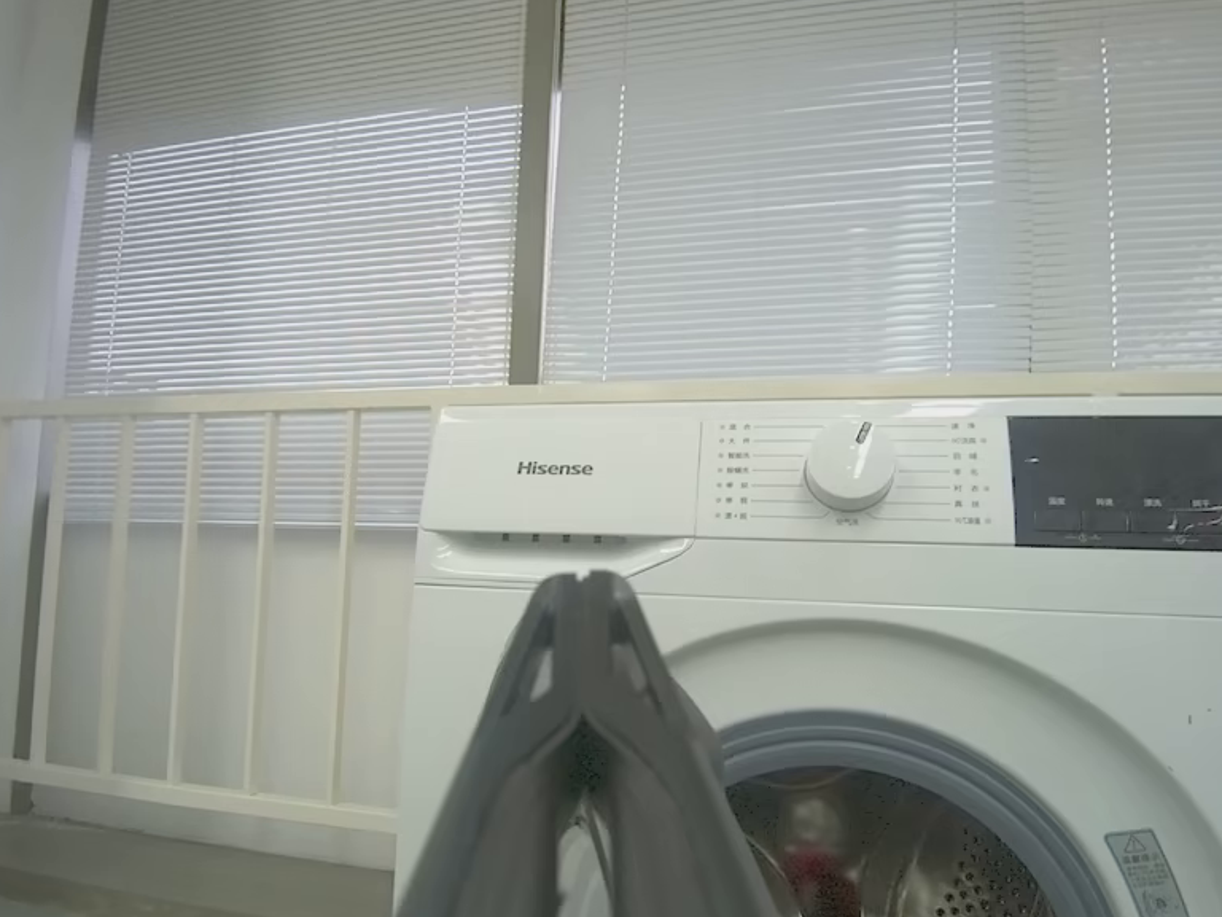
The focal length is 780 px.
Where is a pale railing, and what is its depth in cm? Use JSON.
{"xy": [183, 599], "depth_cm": 154.0}
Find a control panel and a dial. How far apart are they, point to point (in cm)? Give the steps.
Control panel: pixel (1152, 484), depth ≈ 45.0 cm
Dial: pixel (850, 464), depth ≈ 48.3 cm
Gap across the image ≈ 17.0 cm
Depth gap = 48.3 - 45.0 = 3.3 cm
Straight-line distance = √(gap across the image² + depth gap²) = √(17.0² + 3.3²) = 17.3 cm
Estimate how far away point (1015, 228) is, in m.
1.278
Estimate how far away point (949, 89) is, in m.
1.315
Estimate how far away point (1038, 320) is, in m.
1.264
